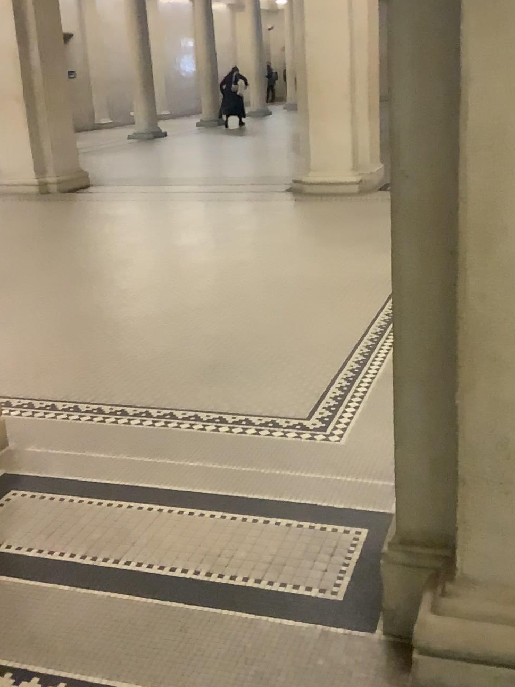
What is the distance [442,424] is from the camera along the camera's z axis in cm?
214

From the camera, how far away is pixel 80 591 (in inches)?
102

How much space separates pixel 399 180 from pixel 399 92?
21cm

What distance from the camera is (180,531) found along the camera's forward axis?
290 cm

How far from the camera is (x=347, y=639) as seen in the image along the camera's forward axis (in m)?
2.31

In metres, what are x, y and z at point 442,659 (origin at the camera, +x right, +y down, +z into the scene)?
(0.45, 0.76, 2.05)

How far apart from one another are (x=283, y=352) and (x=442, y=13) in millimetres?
2850

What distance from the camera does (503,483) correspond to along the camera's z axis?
194 centimetres

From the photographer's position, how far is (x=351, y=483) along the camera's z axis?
10.3 feet

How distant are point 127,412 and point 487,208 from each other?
2.46 meters

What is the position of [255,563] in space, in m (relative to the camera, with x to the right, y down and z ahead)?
(0.00, 0.69, 2.69)

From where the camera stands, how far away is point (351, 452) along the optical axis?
3407 mm

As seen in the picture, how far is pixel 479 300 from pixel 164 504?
1657 millimetres

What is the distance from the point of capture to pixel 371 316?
16.1ft

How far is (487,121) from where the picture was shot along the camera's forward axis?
1693mm

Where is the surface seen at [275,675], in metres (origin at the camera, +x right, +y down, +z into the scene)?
(0.05, 0.84, 2.19)
